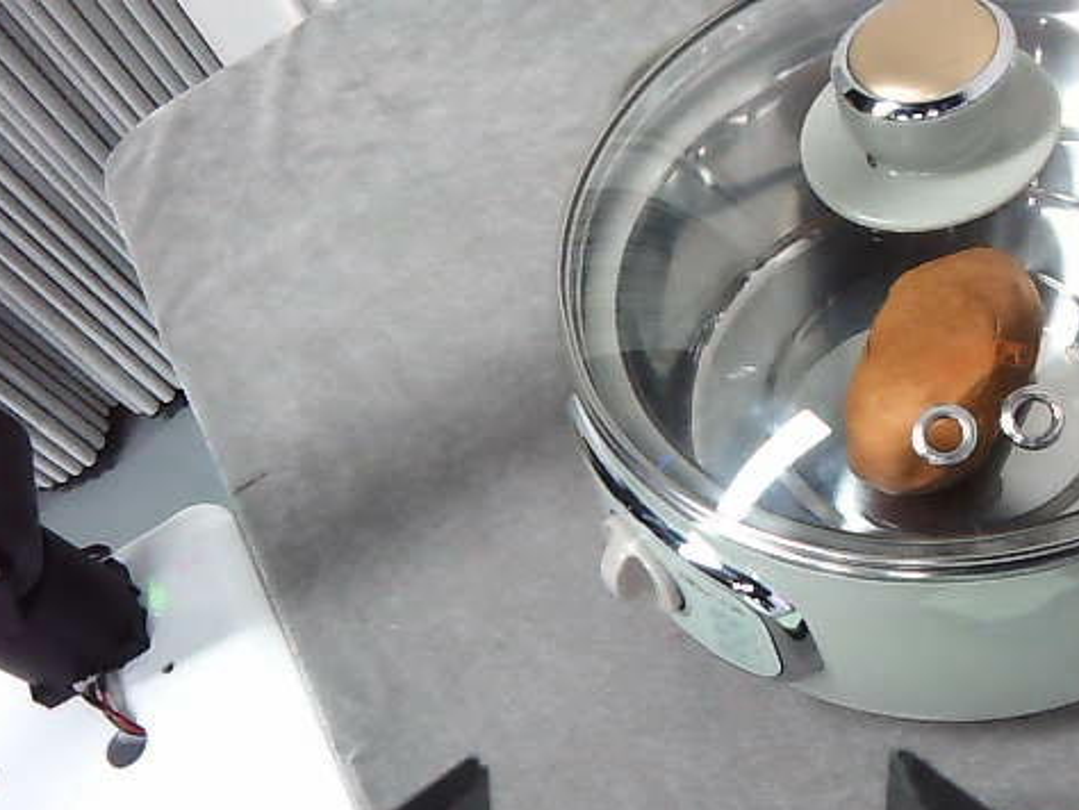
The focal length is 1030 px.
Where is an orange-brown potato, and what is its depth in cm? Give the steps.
Position in the image: (954, 331)
Edge pixels: (883, 490), (1002, 252)
Size in the image = sqrt((1002 - 883)^2 + (490 - 252)^2) = 266 px
Physical size: about 9.0 cm
Depth = focal length * physical size / size in the image = 1030 * 9.0 / 266 = 34.8 cm
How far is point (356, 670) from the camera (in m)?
0.449
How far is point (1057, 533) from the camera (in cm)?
26.1
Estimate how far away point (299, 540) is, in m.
0.489
